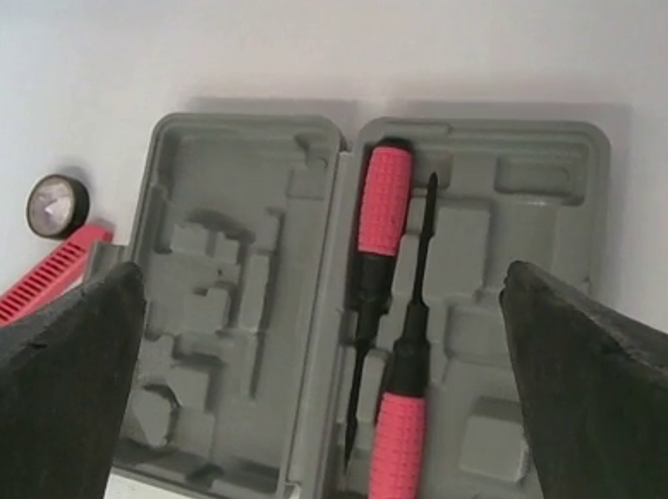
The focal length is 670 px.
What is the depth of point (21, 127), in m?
0.476
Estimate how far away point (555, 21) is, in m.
0.339
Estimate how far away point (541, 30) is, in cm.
34.1
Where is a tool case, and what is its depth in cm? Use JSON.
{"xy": [242, 235], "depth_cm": 37.4}
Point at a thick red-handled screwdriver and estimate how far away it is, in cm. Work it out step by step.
Position in the image: (387, 184)
Opposite edges: (346, 465), (393, 141)
Apparent span = sqrt((393 - 346)**2 + (465 - 141)**2) = 327 px
Physical span ~ 15.8 cm
Depth = focal length * physical span / apparent span = 670 * 15.8 / 327 = 32.4 cm
